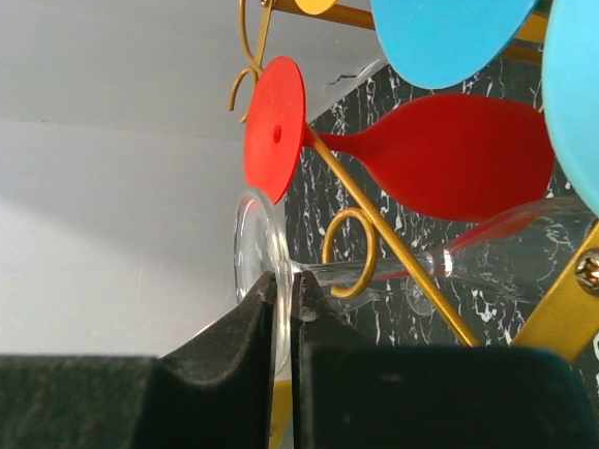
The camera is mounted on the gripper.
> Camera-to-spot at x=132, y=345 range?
0.912 meters
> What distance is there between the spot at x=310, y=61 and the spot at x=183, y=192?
0.433 meters
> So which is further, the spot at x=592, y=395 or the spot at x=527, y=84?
the spot at x=527, y=84
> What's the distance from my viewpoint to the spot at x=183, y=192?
1.004 meters
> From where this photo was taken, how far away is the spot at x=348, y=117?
0.810 meters
